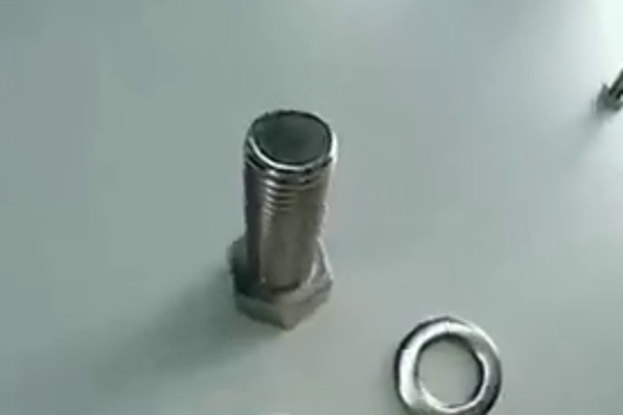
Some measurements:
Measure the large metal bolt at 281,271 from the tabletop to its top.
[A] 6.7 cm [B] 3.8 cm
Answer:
A
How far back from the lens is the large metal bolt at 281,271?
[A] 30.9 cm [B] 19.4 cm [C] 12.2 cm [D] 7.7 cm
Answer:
C
